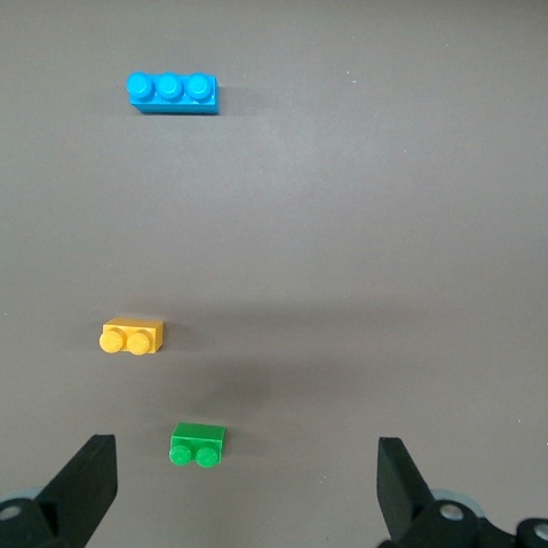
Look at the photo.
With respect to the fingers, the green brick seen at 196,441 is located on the left.
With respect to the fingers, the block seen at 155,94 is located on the left.
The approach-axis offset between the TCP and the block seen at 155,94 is 33.3 centimetres.
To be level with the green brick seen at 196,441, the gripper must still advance 36.6 centimetres.
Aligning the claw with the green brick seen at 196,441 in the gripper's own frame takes 9.0 centimetres to the left and 16.9 centimetres down.
